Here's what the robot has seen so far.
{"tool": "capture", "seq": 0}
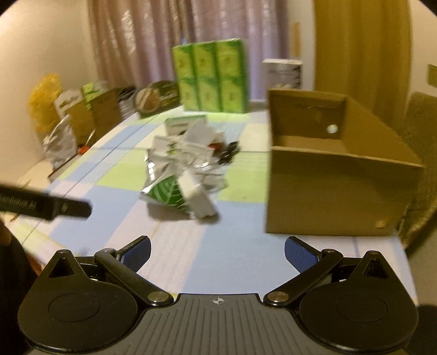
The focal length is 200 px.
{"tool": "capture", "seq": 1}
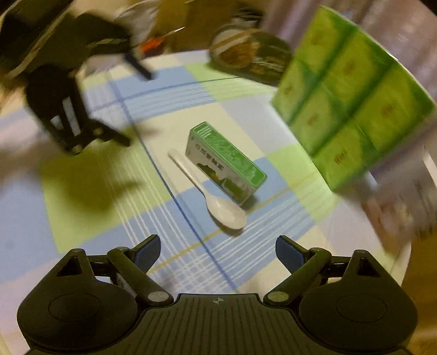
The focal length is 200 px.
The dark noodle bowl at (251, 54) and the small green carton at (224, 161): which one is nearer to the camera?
the small green carton
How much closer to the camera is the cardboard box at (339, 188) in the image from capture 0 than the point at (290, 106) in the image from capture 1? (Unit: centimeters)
14.7 cm
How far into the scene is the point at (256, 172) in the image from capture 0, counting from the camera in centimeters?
around 43.3 cm
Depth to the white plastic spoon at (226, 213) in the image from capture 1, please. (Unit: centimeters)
around 25.2 cm
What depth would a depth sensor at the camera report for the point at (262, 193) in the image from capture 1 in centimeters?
around 29.6 cm
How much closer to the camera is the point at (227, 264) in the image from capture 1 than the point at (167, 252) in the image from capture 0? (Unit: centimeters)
6.9 cm
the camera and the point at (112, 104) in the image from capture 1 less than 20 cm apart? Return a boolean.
false
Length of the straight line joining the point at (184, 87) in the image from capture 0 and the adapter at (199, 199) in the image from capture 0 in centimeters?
around 54.6 cm
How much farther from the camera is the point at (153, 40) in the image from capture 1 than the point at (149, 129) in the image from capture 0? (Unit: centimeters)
18.5 cm
